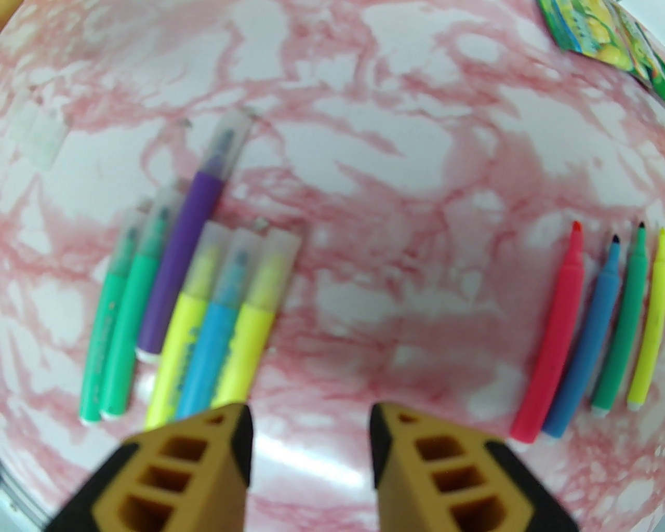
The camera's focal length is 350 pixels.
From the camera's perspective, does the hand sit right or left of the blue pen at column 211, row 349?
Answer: right
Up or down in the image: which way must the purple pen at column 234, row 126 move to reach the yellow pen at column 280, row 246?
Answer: down
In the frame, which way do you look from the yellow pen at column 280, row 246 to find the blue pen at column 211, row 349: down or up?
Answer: down
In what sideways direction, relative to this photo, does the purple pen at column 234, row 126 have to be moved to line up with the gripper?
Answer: right
